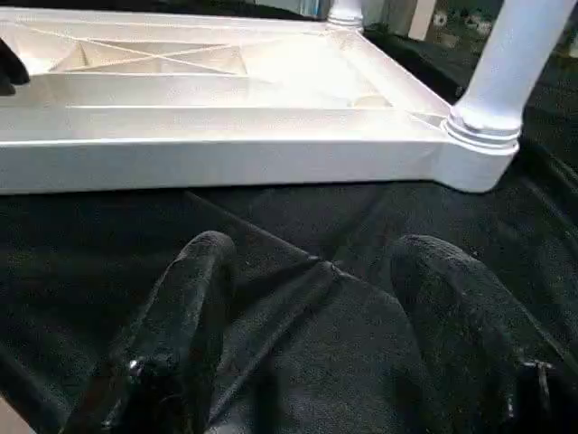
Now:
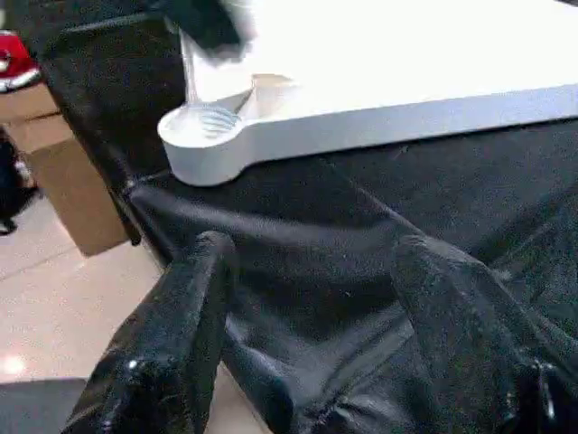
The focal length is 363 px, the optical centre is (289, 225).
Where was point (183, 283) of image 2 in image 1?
on the gripper
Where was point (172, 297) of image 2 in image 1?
on the gripper
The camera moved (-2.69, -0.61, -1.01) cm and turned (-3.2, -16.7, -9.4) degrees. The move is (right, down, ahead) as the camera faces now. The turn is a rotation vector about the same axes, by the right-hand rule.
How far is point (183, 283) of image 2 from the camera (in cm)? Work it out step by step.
In image 1: it moves with the camera, so can't triangulate
Estimated depth: about 7.6 cm
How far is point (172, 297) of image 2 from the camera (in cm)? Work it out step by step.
In image 1: it moves with the camera, so can't triangulate
Estimated depth: about 7.3 cm
